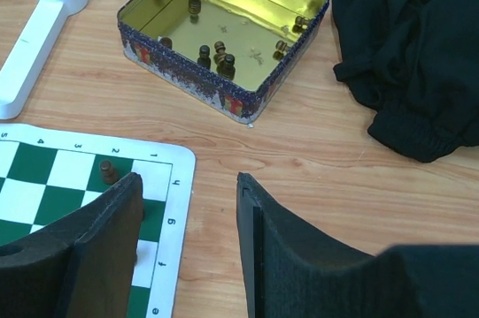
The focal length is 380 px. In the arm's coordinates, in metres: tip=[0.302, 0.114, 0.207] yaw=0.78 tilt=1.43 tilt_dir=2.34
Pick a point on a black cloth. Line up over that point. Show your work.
Black cloth: at (459, 22)
Going straight down, the gripper lands at: (190, 283)
Error right in the image ≈ 0.225 m
Error up in the image ≈ 0.189 m
Image right, in the arm's axes = (cos(yaw), sin(yaw)) = (cos(0.78), sin(0.78)) = (0.711, 0.703)
Image up, in the arm's axes = (-sin(yaw), cos(yaw)) = (-0.703, 0.711)
Move = error right × image right + error up × image up = 0.225 × (0.711, 0.703) + 0.189 × (-0.703, 0.711) = (0.027, 0.293) m
Goal = tip + move = (0.302, 0.114) + (0.027, 0.293) = (0.329, 0.407) m
Distance to move = √(0.027² + 0.293²) = 0.294 m
Lined up already (within 0.02 m)? 0.294 ≥ 0.02, so no
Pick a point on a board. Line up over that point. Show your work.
Board: at (4, 176)
Going straight down, the gripper lands at: (190, 283)
Error right in the image ≈ -0.172 m
Error up in the image ≈ 0.092 m
Image right, in the arm's axes = (cos(yaw), sin(yaw)) = (cos(0.78), sin(0.78)) = (0.711, 0.703)
Image up, in the arm's axes = (-sin(yaw), cos(yaw)) = (-0.703, 0.711)
Move = error right × image right + error up × image up = -0.172 × (0.711, 0.703) + 0.092 × (-0.703, 0.711) = (-0.187, -0.056) m
Goal = tip + move = (0.302, 0.114) + (-0.187, -0.056) = (0.115, 0.058) m
Distance to move = √((-0.187)² + (-0.056)²) = 0.195 m
Lined up already (within 0.02 m)? 0.195 ≥ 0.02, so no
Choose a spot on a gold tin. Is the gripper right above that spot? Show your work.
Gold tin: at (258, 9)
Going straight down, the gripper lands at: (190, 283)
Error right in the image ≈ 0.078 m
Error up in the image ≈ 0.314 m
Image right, in the arm's axes = (cos(yaw), sin(yaw)) = (cos(0.78), sin(0.78)) = (0.711, 0.703)
Image up, in the arm's axes = (-sin(yaw), cos(yaw)) = (-0.703, 0.711)
Move = error right × image right + error up × image up = 0.078 × (0.711, 0.703) + 0.314 × (-0.703, 0.711) = (-0.165, 0.278) m
Goal = tip + move = (0.302, 0.114) + (-0.165, 0.278) = (0.137, 0.392) m
Distance to move = √((-0.165)² + 0.278²) = 0.323 m
Lined up (within 0.02 m)? 0.323 ≥ 0.02, so no
